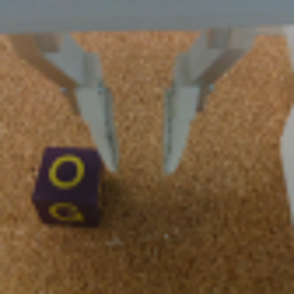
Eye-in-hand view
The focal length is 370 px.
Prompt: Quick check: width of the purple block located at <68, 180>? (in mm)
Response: It's about 34 mm across.

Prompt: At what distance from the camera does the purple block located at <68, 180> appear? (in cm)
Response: It's 21.4 cm away.

